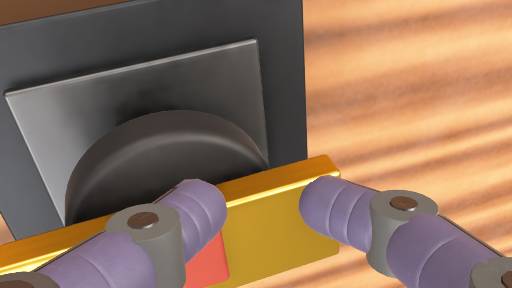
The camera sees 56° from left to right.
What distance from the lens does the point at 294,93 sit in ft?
0.804

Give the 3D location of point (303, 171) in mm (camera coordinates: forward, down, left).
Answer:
(185, 11, -18)

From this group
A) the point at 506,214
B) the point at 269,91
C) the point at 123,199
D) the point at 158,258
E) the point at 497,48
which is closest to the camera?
the point at 158,258

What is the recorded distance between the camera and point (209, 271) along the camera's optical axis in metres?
0.187

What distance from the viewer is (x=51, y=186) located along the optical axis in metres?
0.223

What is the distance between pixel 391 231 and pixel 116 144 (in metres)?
0.110

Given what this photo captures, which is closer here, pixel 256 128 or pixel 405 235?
pixel 405 235

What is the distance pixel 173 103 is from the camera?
0.720 feet

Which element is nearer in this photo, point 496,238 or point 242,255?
point 242,255

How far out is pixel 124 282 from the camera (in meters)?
0.097

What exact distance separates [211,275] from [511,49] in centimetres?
34.0

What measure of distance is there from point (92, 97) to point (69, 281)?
5.06 inches

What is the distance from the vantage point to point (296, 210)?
187mm

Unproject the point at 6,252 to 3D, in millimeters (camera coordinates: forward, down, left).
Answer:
(164, 37, 86)

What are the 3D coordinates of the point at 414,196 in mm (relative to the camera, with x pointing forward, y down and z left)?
(119, 13, -40)

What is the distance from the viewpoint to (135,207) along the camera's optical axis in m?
0.117

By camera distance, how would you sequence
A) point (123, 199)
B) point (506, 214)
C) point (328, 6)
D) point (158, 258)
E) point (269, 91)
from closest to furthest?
point (158, 258), point (123, 199), point (269, 91), point (328, 6), point (506, 214)

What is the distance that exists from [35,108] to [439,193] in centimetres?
39.4

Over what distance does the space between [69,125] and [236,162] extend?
0.252ft

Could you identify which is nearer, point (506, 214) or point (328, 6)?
point (328, 6)

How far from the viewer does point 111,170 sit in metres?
0.177

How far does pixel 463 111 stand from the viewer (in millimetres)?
423

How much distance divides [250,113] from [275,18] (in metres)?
0.047
